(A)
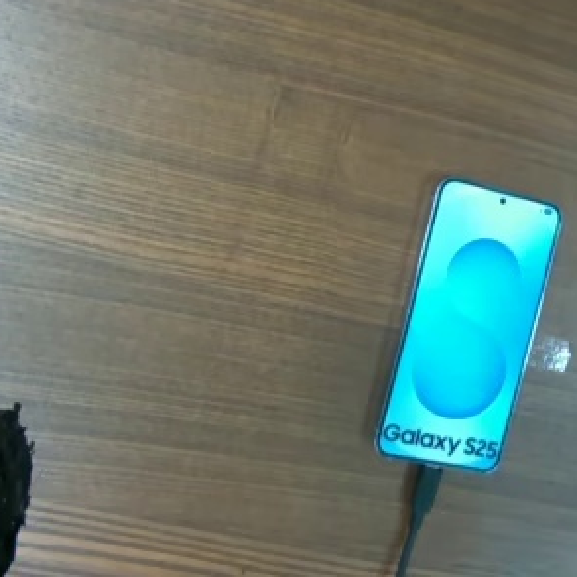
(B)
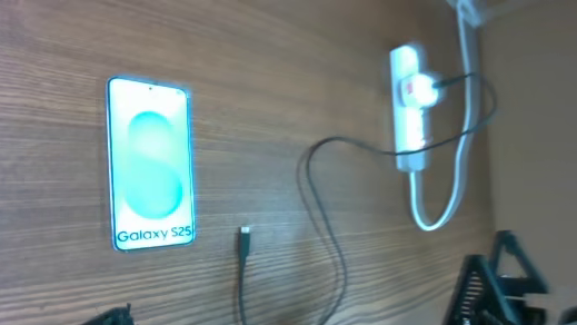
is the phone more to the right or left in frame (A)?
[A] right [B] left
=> [A]
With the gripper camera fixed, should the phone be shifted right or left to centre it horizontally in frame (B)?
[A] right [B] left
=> [A]
